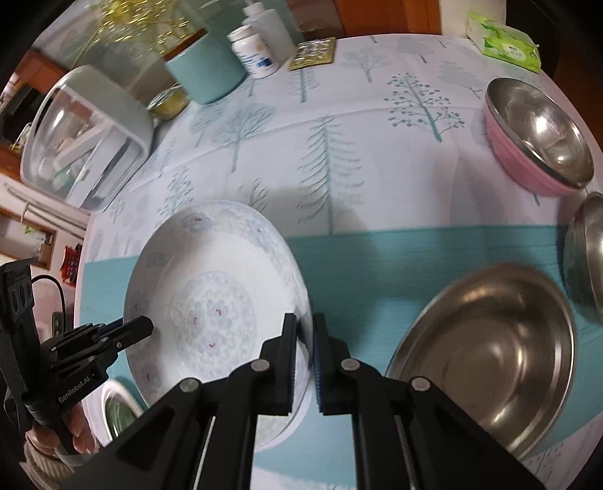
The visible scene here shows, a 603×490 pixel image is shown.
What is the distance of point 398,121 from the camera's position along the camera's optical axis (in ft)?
0.625

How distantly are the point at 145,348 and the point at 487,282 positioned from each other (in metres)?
0.260

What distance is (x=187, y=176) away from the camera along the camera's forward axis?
27.9 cm

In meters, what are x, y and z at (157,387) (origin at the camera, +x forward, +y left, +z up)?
(0.147, 0.126, -0.111)

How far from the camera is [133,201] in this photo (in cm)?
33.0

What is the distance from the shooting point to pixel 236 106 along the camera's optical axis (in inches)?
11.27

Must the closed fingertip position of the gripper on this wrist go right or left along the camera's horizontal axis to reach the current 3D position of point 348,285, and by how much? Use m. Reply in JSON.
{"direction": "right", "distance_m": 0.034}

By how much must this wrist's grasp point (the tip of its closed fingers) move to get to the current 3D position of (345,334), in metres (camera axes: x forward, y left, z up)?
(0.036, -0.031, -0.020)

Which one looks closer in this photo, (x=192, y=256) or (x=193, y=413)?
(x=193, y=413)

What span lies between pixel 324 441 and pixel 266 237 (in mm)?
169

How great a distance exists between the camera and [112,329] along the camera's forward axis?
14.4cm

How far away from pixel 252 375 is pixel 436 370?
134mm

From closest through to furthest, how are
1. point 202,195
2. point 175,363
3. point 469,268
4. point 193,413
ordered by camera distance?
point 193,413 < point 469,268 < point 175,363 < point 202,195

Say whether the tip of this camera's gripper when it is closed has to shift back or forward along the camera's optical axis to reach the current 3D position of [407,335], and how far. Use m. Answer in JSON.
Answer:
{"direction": "back", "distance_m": 0.023}

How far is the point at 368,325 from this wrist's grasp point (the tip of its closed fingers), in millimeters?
59

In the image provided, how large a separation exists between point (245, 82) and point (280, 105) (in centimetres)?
13.7

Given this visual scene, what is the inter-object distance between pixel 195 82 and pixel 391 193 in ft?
1.180

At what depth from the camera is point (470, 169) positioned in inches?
6.13

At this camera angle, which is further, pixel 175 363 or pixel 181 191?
pixel 181 191

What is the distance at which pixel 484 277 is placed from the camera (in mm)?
97

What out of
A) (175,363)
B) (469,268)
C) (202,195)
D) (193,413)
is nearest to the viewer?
(193,413)

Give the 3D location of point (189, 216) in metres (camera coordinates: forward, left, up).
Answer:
(0.167, 0.090, 0.035)

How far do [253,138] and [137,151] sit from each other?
283 mm

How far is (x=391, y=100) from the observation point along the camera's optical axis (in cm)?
19.9

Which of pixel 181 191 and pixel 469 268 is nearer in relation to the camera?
pixel 469 268

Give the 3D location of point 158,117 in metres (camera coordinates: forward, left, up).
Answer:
(0.354, 0.312, 0.308)

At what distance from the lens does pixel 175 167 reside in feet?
0.976
